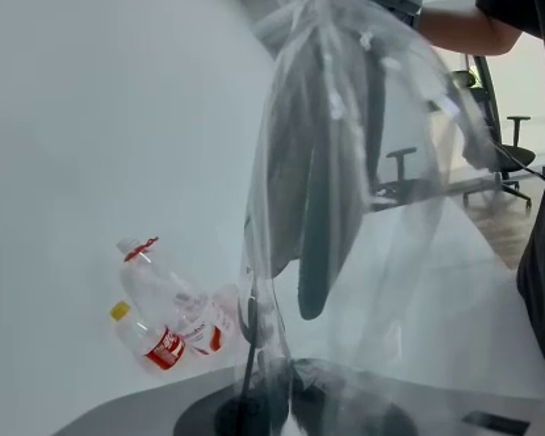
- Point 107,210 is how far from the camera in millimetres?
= 284
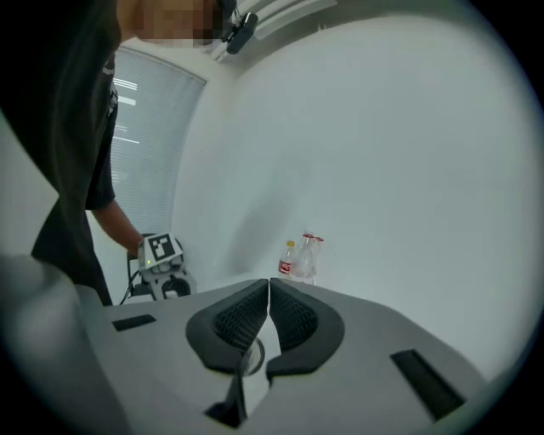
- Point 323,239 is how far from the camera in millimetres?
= 421
